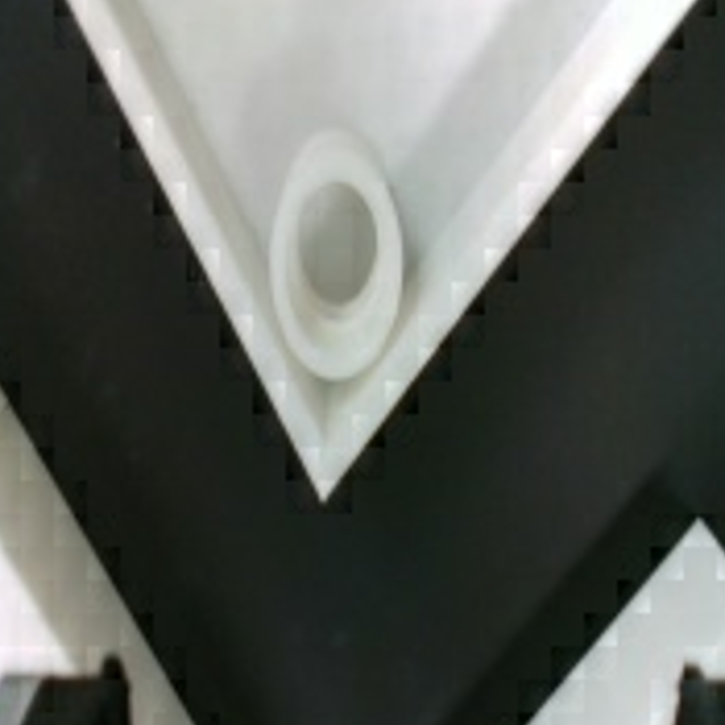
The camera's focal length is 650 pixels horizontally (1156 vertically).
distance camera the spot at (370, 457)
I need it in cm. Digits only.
19.6

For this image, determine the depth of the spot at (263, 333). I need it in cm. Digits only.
15.8

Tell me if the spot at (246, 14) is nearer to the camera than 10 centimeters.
no

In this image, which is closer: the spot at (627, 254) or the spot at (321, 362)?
spot at (321, 362)

